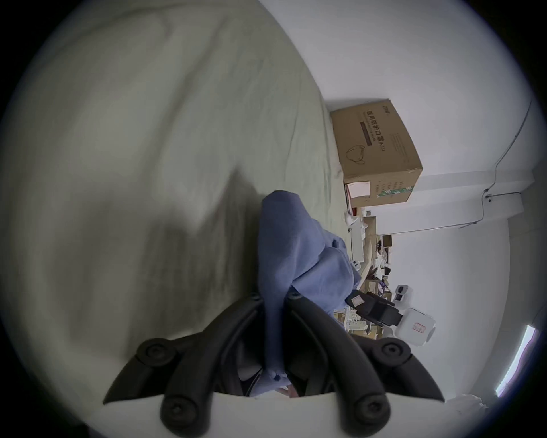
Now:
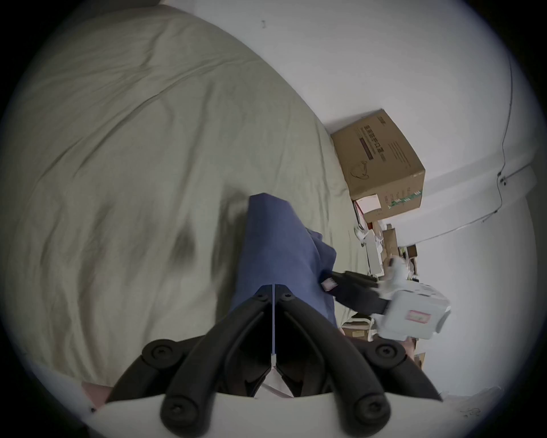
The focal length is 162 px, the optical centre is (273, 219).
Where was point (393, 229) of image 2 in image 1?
[374, 217]
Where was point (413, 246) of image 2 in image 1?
[388, 236]
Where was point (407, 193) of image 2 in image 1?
[398, 186]
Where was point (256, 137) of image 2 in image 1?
[272, 91]
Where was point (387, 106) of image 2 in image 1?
[393, 97]
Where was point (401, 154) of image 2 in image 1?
[401, 147]
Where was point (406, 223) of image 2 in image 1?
[387, 213]
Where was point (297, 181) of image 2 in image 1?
[308, 154]
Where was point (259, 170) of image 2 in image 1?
[276, 131]
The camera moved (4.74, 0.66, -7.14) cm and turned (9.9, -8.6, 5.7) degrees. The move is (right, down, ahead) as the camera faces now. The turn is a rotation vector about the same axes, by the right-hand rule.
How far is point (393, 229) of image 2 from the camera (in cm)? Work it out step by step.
Same point in image 1: (374, 217)
Lens distortion: too large to triangulate
Depth ~ 156.0 cm
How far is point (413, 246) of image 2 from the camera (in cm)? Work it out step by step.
Same point in image 1: (388, 236)
Lens distortion: too large to triangulate
Depth ~ 217.2 cm
